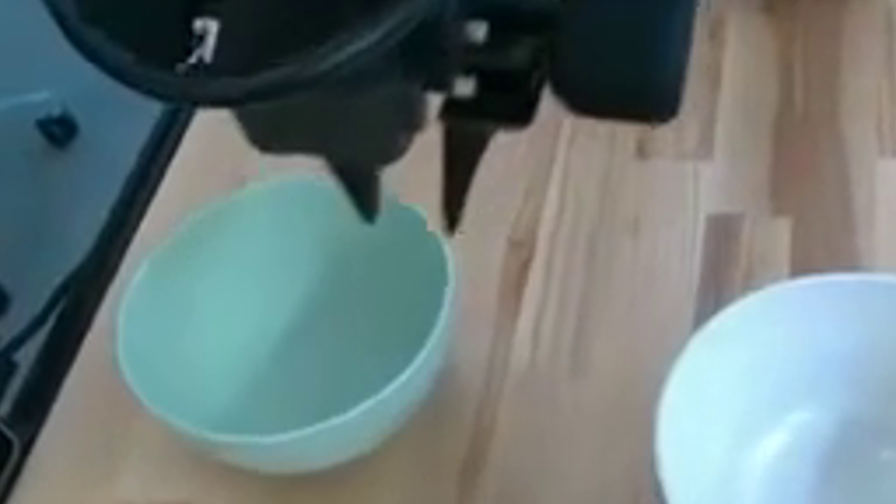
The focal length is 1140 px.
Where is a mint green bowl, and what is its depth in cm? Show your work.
Position in the image: (285, 309)
Endpoints: (183, 432), (408, 207)
Size in the image = sqrt((408 - 183)^2 + (432 - 207)^2) = 318 px
Actual size ≈ 14.5 cm
Distance from the camera = focal length * actual size / size in the image = 1140 * 14.5 / 318 = 52.0 cm
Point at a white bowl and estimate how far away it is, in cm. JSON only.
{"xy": [883, 435], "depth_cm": 43.0}
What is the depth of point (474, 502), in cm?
52.1
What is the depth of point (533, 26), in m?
0.320
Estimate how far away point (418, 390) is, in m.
0.495
